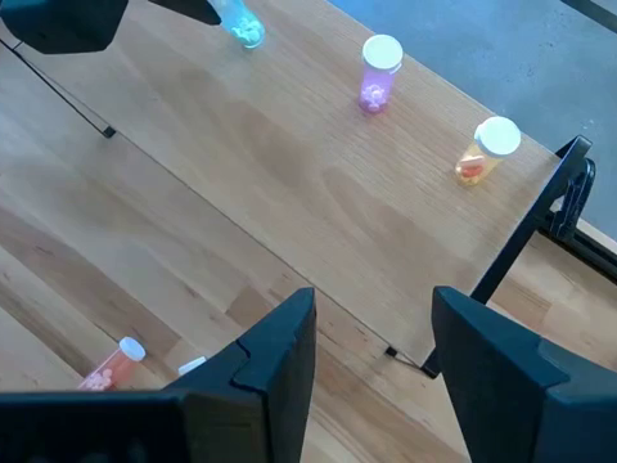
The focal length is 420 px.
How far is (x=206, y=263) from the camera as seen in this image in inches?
17.85

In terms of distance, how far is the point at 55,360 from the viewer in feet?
1.422

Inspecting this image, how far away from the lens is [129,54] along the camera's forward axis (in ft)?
1.140

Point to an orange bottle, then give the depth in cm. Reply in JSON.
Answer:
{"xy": [487, 148], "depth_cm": 25.1}

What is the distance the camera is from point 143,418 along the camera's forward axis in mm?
35

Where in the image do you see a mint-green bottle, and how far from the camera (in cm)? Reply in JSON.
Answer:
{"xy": [241, 26], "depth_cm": 33.0}

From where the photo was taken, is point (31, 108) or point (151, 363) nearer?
point (151, 363)

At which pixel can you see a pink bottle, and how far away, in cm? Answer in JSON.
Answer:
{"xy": [378, 71], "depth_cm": 27.2}

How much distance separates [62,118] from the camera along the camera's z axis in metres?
0.501

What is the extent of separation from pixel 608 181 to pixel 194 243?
1480 mm

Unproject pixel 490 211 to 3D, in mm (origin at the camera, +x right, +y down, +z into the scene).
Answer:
(137, -15, 303)

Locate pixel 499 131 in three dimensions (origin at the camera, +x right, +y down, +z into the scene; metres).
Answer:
(0.120, -0.063, 0.252)

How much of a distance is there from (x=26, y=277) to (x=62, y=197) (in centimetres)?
9.1

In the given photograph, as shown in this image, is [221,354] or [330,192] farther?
[330,192]

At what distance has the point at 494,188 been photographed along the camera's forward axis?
307 millimetres

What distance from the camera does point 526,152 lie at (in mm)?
313

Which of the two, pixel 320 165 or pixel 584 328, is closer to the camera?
pixel 320 165

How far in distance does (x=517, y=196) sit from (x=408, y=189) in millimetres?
84

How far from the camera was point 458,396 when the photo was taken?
3.41 inches

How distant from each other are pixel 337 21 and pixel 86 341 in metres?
0.391
